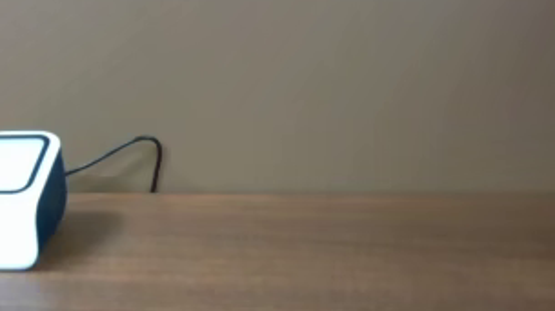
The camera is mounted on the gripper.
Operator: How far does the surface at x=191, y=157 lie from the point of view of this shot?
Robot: Its depth is about 0.622 m.
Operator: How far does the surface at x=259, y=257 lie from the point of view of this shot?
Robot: Its depth is about 0.501 m.
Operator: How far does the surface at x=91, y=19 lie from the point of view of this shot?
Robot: Its depth is about 0.572 m.
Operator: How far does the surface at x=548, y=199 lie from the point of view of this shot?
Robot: Its depth is about 0.615 m.
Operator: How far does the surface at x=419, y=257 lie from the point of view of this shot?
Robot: Its depth is about 0.504 m.
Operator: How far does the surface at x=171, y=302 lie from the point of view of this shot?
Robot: Its depth is about 0.437 m.
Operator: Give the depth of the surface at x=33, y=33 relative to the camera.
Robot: Roughly 0.576 m from the viewpoint.
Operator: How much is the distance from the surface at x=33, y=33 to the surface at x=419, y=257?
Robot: roughly 0.422 m
